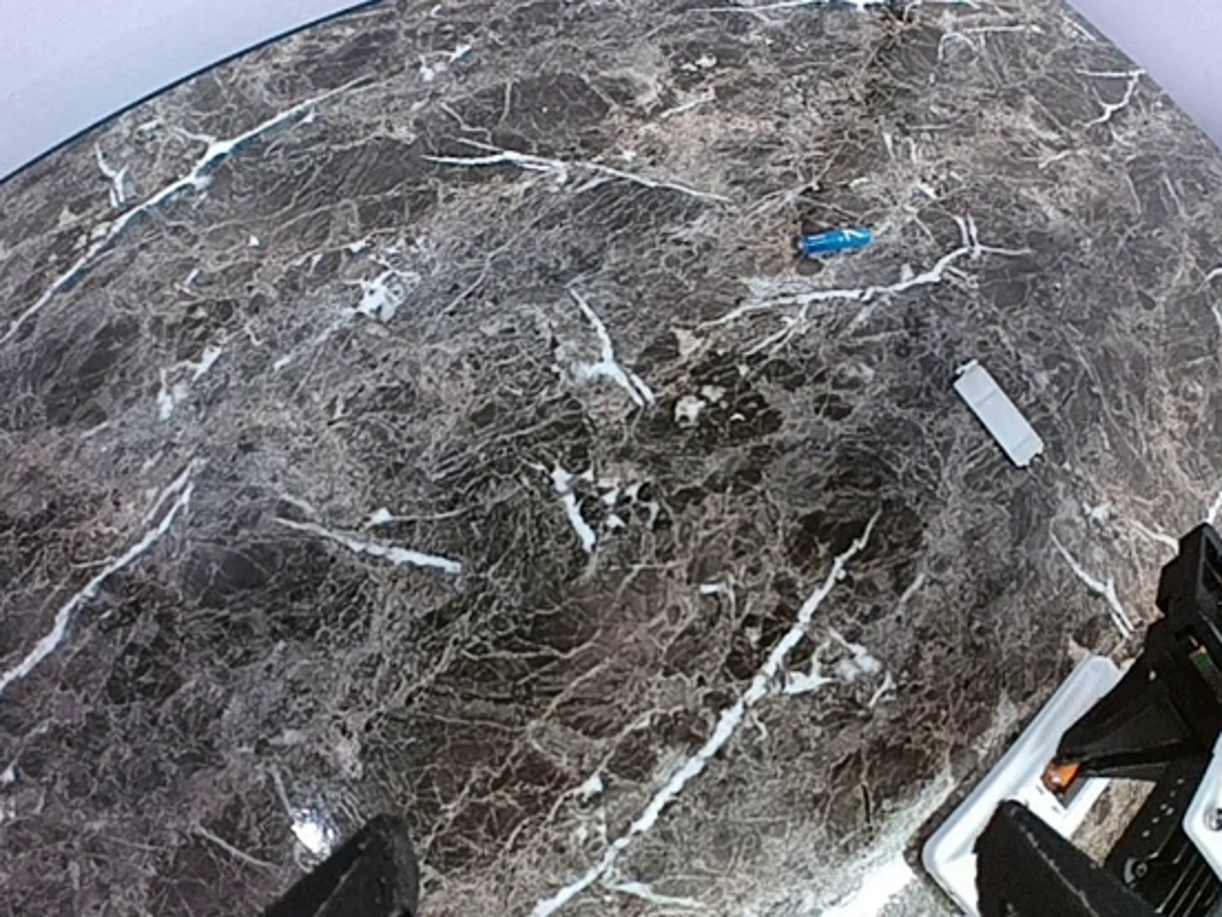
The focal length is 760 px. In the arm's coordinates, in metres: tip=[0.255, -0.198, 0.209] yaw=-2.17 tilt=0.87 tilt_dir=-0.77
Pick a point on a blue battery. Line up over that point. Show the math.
Blue battery: pixel (851, 240)
Spot straight below the gripper: (594, 810)
Error right in the image: about 0.127 m
Error up in the image: about 0.280 m
Image right, in the arm's axes = (cos(yaw), sin(yaw)) = (cos(-2.17), sin(-2.17)) = (-0.564, -0.826)
Image up, in the arm's axes = (-sin(yaw), cos(yaw)) = (0.826, -0.564)
Move = error right * image right + error up * image up = 0.127 * (-0.564, -0.826) + 0.280 * (0.826, -0.564) = (0.160, -0.263) m
Target = tip + move = (0.255, -0.198) + (0.160, -0.263) = (0.415, -0.461) m
Length of the move = sqrt(0.160^2 + (-0.263)^2) = 0.308 m
Lined up before the move (within 0.02 m)? 0.308 >= 0.02, so no
